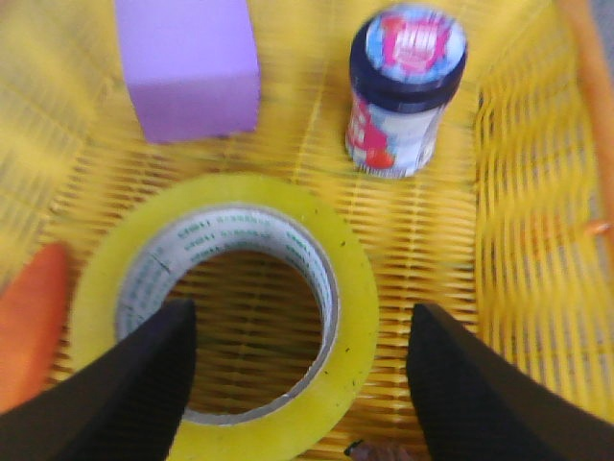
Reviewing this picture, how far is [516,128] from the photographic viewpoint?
0.25m

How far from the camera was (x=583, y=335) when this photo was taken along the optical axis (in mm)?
183

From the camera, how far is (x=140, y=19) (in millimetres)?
215

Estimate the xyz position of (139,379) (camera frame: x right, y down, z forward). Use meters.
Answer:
(-0.028, 0.027, 0.081)

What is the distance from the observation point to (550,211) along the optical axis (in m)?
0.21

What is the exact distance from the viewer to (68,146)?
0.24 meters

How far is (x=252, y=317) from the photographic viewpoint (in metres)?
0.22

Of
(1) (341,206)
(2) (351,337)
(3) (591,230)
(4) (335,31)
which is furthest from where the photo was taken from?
(4) (335,31)

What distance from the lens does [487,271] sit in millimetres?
231

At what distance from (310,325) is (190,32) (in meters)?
0.15

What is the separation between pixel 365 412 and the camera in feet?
0.68

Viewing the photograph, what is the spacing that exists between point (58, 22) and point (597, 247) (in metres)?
0.27

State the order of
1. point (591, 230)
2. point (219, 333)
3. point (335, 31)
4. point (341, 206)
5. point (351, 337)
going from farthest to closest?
1. point (335, 31)
2. point (341, 206)
3. point (219, 333)
4. point (591, 230)
5. point (351, 337)

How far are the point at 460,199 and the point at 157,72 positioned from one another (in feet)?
0.54

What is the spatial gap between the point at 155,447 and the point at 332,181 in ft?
0.61

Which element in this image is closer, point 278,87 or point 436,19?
point 436,19

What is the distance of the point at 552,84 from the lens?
9.40 inches

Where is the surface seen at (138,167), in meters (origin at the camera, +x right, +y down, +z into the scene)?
(-0.088, -0.028, 0.253)

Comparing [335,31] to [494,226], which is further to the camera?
[335,31]

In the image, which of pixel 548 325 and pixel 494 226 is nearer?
pixel 548 325

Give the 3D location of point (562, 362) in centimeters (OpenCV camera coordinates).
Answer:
(10.1, 5.6, 18.6)

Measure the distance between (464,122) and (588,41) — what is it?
2.73 inches

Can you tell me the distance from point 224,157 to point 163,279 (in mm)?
86
